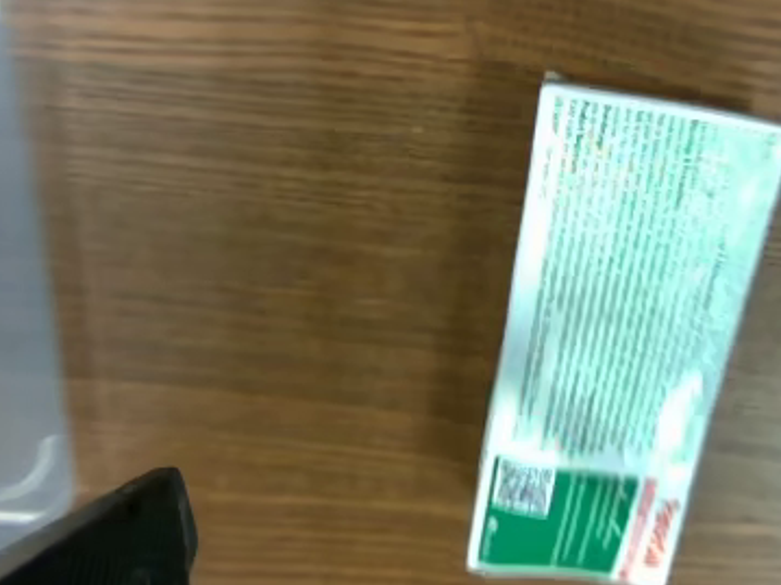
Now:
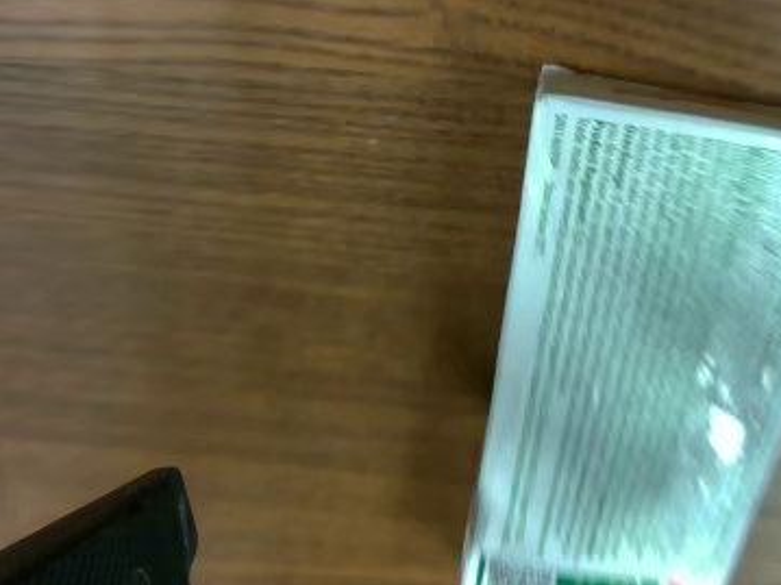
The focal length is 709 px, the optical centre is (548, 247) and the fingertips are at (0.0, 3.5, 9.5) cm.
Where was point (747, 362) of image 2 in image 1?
[698, 286]
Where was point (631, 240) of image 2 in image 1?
[610, 187]
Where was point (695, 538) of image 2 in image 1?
[664, 437]
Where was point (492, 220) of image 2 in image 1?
[507, 192]
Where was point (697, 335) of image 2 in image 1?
[659, 262]
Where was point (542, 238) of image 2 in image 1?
[545, 185]
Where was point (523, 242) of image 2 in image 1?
[531, 191]
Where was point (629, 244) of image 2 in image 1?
[608, 190]
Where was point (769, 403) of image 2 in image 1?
[717, 322]
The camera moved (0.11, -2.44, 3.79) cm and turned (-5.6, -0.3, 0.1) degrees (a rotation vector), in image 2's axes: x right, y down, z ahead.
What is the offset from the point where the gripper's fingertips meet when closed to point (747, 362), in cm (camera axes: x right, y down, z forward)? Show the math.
Match in image 1: (698, 286)
Lens distortion: small
With the camera's turn undone = (698, 286) rotated by (5.6, 0.3, -0.1) degrees = (702, 216)
Disparity in y = 216 − 362 = -146 px
Pixels from centre = 216 − 247 = -31 px
Depth = (focal length × move down − pixels from centre × move ahead) ÷ disparity = (709 × (-2.44) − (-31) × 3.79) ÷ (-146) = (-1729.96 − (-117.49)) ÷ (-146) = -1612.47 ÷ (-146) = 11.0 cm
Right of the camera = (x − centre x) × depth ÷ focal length = (747 − 548) × 11.0 ÷ 709 = 3.1 cm
Down from the camera = (y − centre y) × depth ÷ focal length = (362 − 247) × 11.0 ÷ 709 = 1.8 cm
Offset = (right, down, depth) − fingertips = (3.1, 1.8, 11.0) − (0.0, 3.5, 9.5) = (3.1, -1.7, 1.5) cm
Between the fingers? no
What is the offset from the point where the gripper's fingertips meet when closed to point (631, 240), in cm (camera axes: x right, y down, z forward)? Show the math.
Match in image 1: (610, 187)
Lens distortion: small
With the camera's turn undone = (610, 187) rotated by (5.6, 0.3, -0.1) degrees = (614, 116)
Disparity in y = 116 − 240 = -124 px
Pixels from centre = 116 − 247 = -131 px
Depth = (focal length × move down − pixels from centre × move ahead) ÷ disparity = (709 × (-2.44) − (-131) × 3.79) ÷ (-124) = (-1729.96 − (-496.49)) ÷ (-124) = -1233.47 ÷ (-124) = 9.9 cm
Right of the camera = (x − centre x) × depth ÷ focal length = (631 − 548) × 9.9 ÷ 709 = 1.2 cm
Down from the camera = (y − centre y) × depth ÷ focal length = (240 − 247) × 9.9 ÷ 709 = -0.1 cm
Offset = (right, down, depth) − fingertips = (1.2, -0.1, 9.9) − (0.0, 3.5, 9.5) = (1.2, -3.6, 0.4) cm
Between the fingers? no
